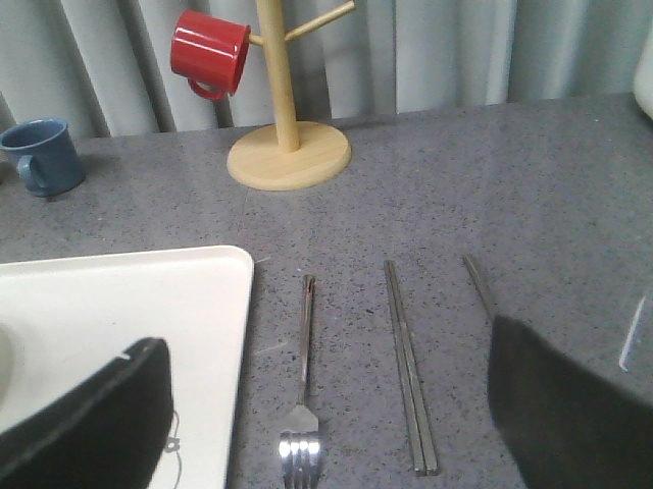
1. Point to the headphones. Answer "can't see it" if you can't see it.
can't see it
